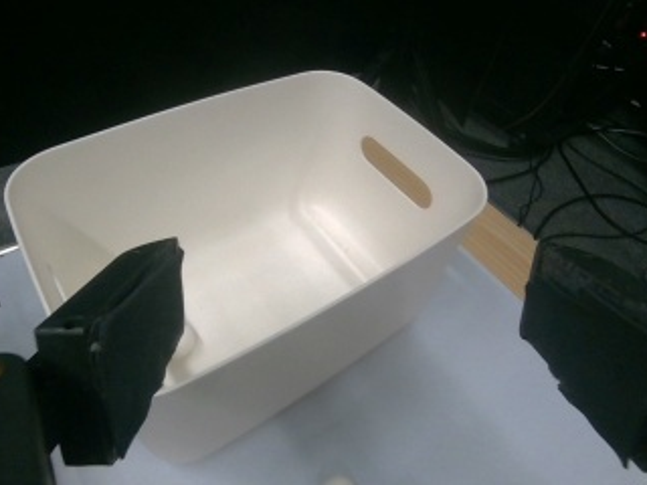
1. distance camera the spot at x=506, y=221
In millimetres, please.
about 508 mm
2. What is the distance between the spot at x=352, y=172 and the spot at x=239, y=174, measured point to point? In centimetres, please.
about 10.0 cm
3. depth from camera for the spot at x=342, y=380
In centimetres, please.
about 34.5 cm
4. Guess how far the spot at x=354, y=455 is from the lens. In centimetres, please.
about 31.1 cm
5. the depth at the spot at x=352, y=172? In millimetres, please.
about 395 mm
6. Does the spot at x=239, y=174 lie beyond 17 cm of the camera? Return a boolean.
true
